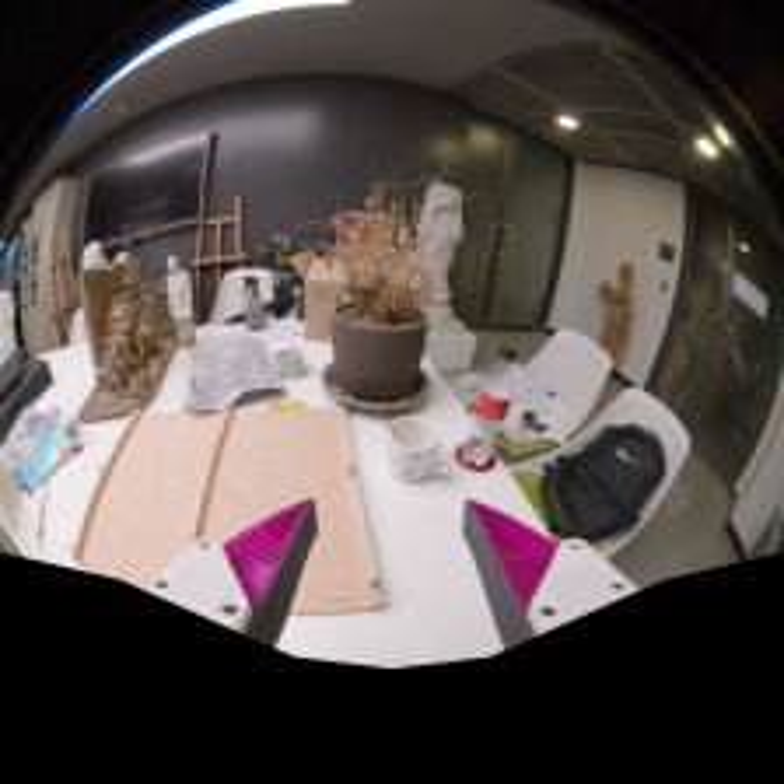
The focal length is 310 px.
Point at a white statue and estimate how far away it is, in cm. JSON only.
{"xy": [176, 281], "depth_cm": 189.7}
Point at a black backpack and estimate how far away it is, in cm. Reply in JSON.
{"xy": [600, 491], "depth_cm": 73.8}
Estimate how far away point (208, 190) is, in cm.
174.1
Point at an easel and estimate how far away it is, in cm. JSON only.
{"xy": [239, 257], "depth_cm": 208.2}
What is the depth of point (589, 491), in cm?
76.7
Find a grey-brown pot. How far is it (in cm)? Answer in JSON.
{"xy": [372, 362], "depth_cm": 64.4}
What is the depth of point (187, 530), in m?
0.365
